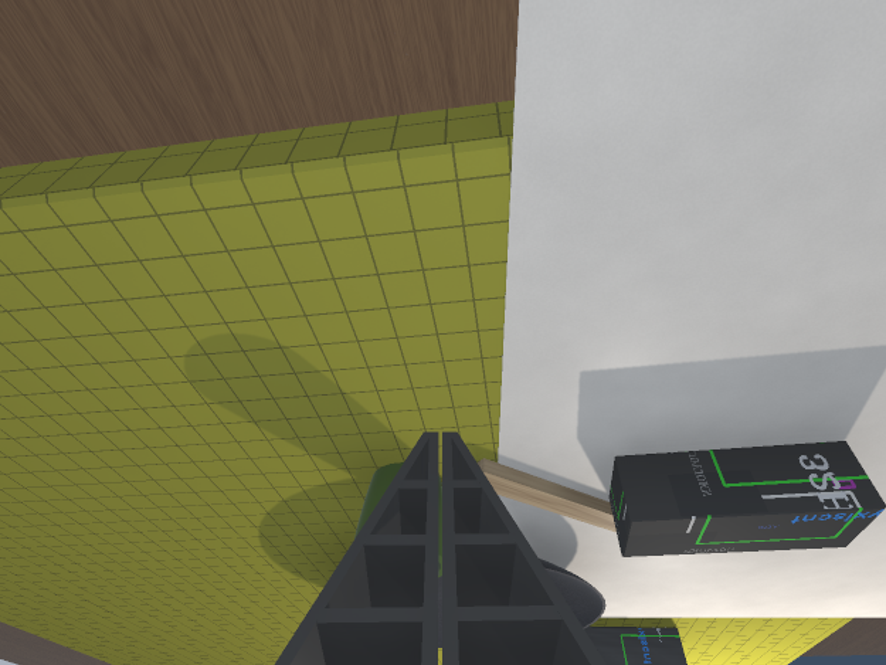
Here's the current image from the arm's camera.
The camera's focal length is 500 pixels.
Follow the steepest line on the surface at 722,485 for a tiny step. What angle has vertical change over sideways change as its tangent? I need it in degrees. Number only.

90

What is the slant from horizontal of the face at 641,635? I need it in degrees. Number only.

89

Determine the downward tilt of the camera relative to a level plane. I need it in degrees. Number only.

45

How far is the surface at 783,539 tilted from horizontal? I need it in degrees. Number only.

0

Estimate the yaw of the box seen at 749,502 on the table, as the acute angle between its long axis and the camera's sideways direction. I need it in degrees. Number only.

9

